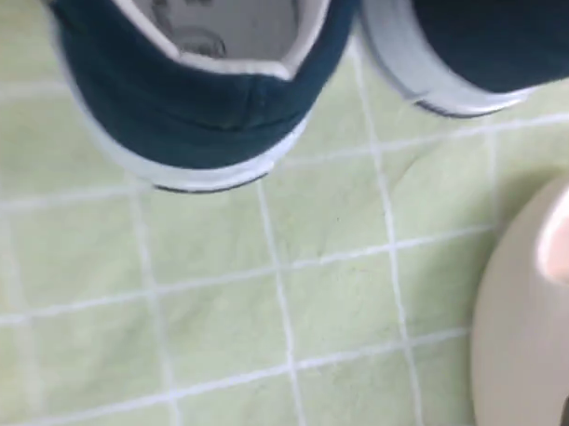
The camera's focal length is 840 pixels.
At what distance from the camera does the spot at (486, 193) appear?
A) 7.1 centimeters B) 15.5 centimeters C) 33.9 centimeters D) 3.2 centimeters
C
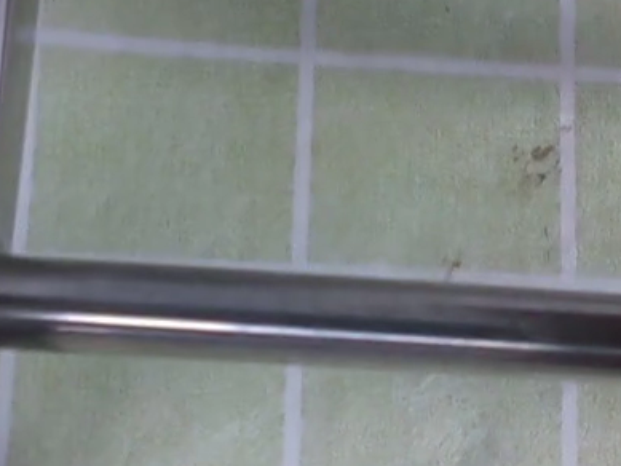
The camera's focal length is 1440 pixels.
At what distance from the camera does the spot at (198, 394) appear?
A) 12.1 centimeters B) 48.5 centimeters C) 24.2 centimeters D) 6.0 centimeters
C
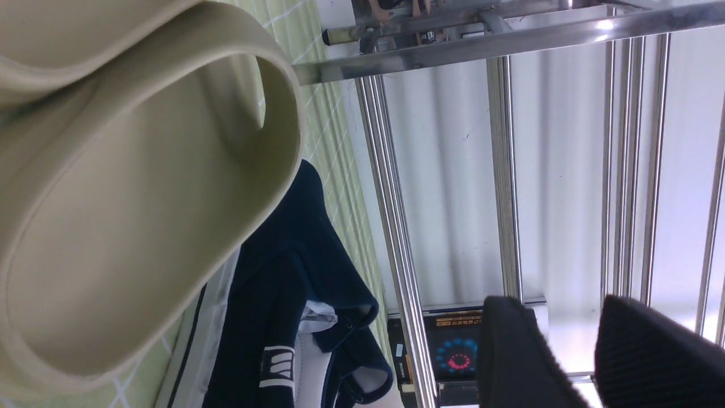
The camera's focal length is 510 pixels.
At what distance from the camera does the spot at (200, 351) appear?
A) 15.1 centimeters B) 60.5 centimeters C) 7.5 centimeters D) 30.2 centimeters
D
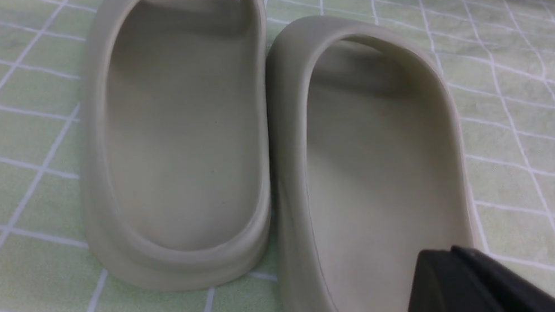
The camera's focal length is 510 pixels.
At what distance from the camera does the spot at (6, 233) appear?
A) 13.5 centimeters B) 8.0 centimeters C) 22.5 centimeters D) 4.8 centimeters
C
